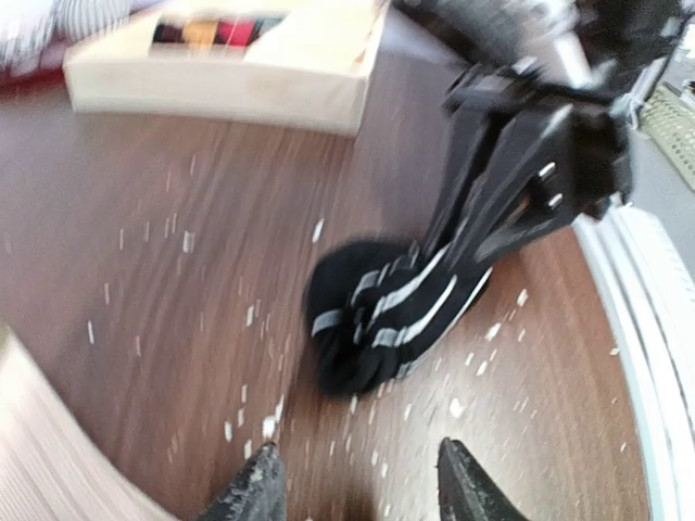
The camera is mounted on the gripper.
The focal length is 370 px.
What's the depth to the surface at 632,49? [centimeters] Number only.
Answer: 11.8
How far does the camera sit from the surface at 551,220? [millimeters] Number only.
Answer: 158
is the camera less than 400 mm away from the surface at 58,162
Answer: yes
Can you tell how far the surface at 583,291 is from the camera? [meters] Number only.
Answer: 0.200
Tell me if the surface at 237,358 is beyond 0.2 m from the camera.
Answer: no
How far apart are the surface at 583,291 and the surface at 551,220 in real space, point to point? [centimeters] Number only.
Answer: 7.4
